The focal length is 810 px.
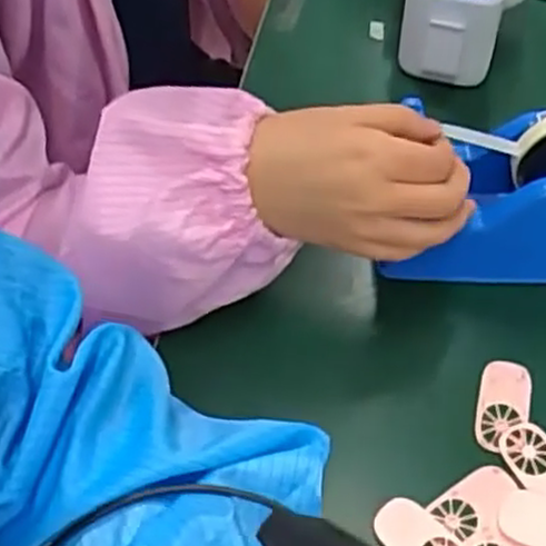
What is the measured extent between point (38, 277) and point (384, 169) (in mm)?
176

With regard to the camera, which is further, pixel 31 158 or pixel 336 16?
pixel 336 16

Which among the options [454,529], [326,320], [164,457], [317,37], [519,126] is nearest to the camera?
[164,457]

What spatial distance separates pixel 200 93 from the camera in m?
0.452

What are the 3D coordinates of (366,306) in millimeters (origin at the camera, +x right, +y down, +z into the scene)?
(60, 21, 513)

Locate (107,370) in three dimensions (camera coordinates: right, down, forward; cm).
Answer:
(-7.7, 4.6, 38.0)

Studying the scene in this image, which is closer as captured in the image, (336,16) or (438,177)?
(438,177)

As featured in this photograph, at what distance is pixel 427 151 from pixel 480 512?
7.54 inches

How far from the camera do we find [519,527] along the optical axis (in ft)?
1.335

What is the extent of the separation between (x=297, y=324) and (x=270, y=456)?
0.177m

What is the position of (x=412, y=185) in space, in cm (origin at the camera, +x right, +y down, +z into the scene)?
(7.1, -4.4, 40.8)

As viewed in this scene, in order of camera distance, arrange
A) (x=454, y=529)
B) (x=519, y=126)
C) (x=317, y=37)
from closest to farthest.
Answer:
1. (x=454, y=529)
2. (x=519, y=126)
3. (x=317, y=37)

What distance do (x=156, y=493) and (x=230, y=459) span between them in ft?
0.122

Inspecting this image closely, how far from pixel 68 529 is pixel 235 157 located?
19.5 cm

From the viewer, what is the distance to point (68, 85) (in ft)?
1.840

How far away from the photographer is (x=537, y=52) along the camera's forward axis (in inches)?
25.41

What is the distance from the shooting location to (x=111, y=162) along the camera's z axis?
429mm

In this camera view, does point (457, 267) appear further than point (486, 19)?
No

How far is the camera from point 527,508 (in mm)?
412

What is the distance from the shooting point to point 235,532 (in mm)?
319

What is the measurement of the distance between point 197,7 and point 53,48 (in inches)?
14.33

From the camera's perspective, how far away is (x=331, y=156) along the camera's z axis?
1.345 ft

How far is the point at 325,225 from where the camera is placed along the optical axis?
1.399 ft
